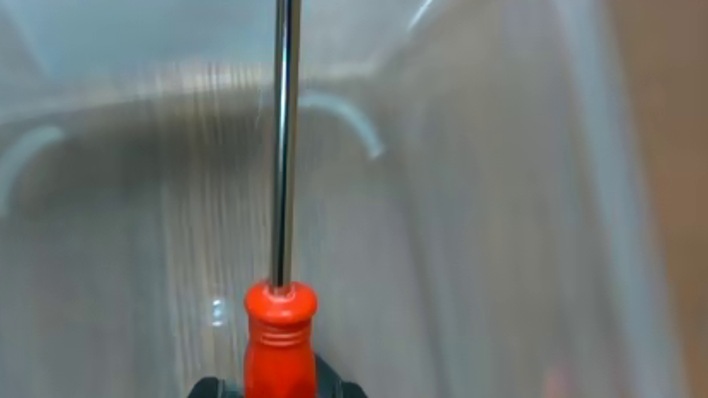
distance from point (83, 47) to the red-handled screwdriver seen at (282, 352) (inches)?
6.5
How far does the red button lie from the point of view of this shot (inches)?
not in this picture
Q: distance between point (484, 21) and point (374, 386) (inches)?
6.0
